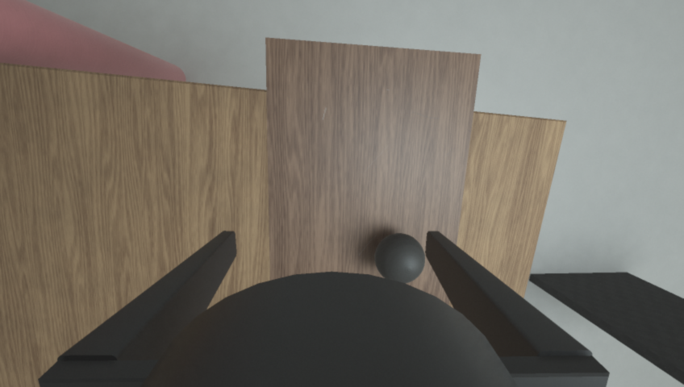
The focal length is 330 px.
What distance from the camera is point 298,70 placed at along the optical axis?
0.33 metres

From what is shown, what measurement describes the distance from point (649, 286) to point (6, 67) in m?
2.20

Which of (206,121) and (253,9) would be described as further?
(253,9)

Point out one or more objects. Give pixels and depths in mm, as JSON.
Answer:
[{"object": "ball", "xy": [399, 258], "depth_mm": 345}]

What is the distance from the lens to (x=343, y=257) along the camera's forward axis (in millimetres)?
388

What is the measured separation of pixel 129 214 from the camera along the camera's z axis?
0.33 meters

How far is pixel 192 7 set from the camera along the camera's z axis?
40.94 inches

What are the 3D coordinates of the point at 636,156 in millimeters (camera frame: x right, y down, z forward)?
(1353, -172, 1532)

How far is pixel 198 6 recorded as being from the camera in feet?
3.42

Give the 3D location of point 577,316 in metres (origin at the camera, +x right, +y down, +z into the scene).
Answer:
(1.208, 0.630, 1.710)

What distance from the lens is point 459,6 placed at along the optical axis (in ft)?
3.95

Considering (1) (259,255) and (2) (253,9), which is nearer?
(1) (259,255)

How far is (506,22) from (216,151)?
1328mm

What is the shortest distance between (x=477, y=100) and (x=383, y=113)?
110.3cm

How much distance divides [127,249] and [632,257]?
2174 mm

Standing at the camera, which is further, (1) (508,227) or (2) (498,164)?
(1) (508,227)

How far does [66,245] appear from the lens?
12.82 inches

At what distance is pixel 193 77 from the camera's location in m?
1.09
